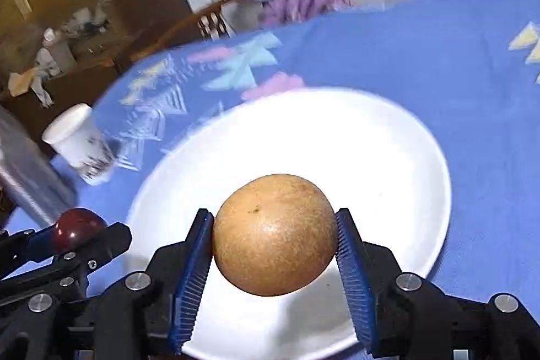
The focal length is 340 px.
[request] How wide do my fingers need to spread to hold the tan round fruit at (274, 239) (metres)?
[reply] 0.041
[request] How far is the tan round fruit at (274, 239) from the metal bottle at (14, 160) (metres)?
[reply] 0.348
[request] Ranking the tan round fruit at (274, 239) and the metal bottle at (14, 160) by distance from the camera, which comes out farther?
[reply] metal bottle
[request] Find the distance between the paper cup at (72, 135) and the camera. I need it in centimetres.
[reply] 34.4
